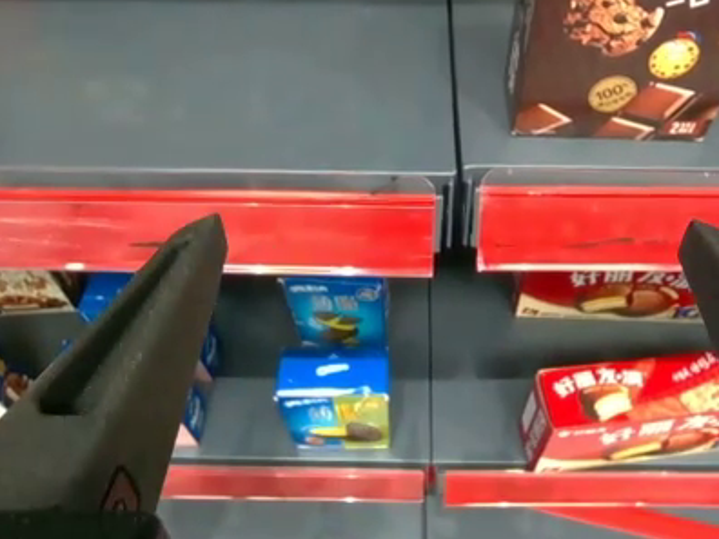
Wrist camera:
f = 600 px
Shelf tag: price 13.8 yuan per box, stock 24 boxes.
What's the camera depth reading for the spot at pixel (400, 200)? ~26.8 cm
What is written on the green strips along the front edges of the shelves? The strips are red, not green, and look blank.
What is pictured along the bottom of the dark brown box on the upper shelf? Pieces of chocolate
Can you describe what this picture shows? A gripper's dark fingers reach toward grey store shelves with red edge strips, holding boxes of cookies and snacks in brown, blue and red packaging.
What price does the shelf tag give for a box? 13.8 yuan
